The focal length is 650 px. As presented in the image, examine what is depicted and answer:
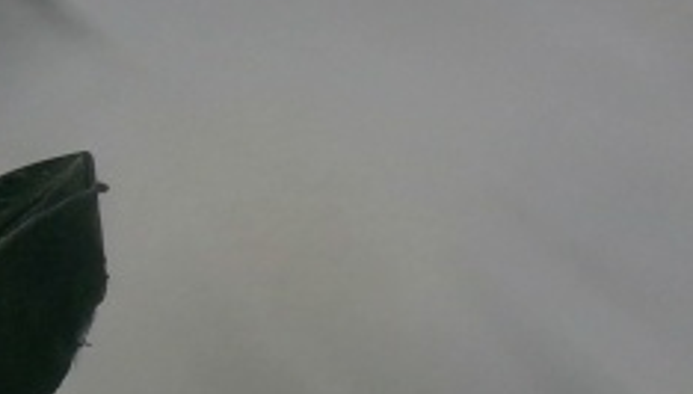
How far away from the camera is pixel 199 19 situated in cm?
36.2

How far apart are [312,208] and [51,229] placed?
0.199m

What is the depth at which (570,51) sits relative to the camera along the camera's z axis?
34.9 centimetres

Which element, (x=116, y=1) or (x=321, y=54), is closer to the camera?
(x=321, y=54)

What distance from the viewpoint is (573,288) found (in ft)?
0.798

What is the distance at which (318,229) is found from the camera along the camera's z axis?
0.850 feet

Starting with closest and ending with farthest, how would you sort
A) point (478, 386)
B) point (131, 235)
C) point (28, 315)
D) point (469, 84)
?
point (28, 315), point (478, 386), point (131, 235), point (469, 84)

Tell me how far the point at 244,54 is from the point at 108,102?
0.074 m

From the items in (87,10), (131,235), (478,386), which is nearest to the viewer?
(478,386)

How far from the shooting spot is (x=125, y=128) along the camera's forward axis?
0.297 m

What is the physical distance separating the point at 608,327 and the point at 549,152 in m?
0.091

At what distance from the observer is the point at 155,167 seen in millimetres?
280

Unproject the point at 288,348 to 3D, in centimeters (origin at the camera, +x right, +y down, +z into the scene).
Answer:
(-2.0, 5.1, 22.4)

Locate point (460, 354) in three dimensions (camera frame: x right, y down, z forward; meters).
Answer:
(0.039, 0.053, 0.224)

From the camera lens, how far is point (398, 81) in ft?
1.074

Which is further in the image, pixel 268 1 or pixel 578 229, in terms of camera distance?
pixel 268 1

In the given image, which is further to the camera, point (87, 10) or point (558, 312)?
point (87, 10)

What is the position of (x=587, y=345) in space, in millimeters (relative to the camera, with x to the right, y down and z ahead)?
(84, 51, 227)

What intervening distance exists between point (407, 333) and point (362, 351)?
17mm

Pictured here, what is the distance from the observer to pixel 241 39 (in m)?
0.348

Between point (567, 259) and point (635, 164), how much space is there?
0.070 metres

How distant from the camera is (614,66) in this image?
0.342 meters

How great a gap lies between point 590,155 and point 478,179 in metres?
0.057
